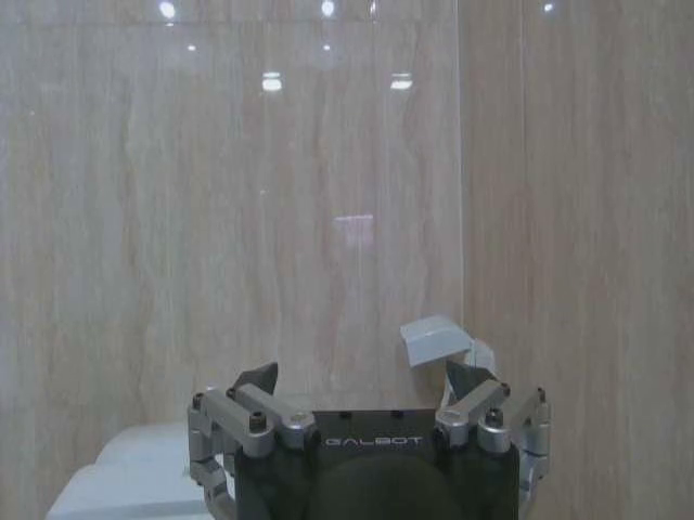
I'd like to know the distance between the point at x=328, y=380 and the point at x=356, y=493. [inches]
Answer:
24.7 inches
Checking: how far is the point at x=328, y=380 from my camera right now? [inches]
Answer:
28.1 inches
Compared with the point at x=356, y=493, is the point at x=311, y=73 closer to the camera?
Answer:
no
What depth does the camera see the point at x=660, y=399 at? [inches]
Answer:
12.0 inches
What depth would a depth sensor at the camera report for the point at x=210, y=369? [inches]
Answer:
28.3 inches
